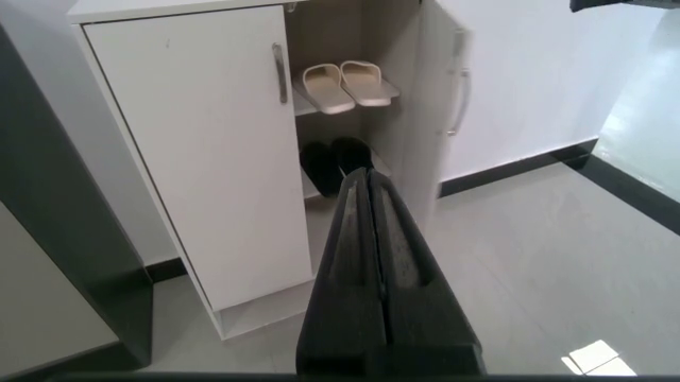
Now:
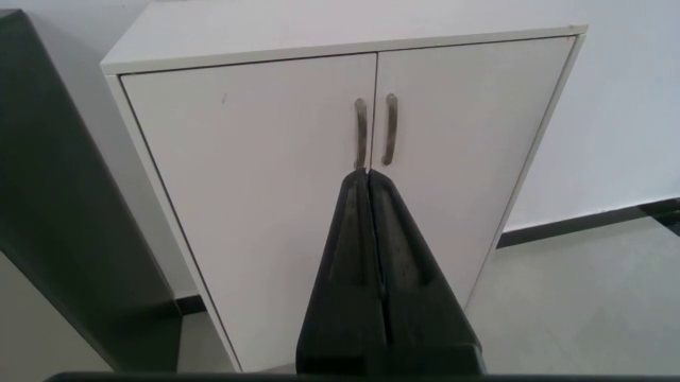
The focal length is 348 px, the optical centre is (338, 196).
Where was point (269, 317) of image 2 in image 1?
[230, 244]
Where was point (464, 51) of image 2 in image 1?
out of view
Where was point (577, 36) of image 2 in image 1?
out of view
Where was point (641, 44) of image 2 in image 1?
out of view
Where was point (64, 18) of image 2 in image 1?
out of view
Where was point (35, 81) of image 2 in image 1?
out of view
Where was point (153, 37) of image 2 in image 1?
out of view
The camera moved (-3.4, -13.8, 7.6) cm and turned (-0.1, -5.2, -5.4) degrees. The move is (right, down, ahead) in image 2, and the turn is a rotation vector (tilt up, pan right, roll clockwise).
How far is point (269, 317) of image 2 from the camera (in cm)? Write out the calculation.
Match in image 1: (230, 244)
Lens distortion: small
Without the rotation = (230, 244) rotated by (0.1, 5.2, 5.4) degrees = (260, 234)
Shift in y = 234 - 317 = -83 px
Pixels from centre = 234 - 196 = 38 px
Depth = (focal length · move down - pixels from centre · move ahead) / shift = (348 · (-13.8) - 38 · 7.6) / (-83) = (-4802.4 - 288.8) / (-83) = -5091.2 / (-83) = 61.3 cm
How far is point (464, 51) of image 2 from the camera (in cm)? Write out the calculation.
Match in image 1: out of view, so can't triangulate
Depth by eye ≈ 36.6 cm
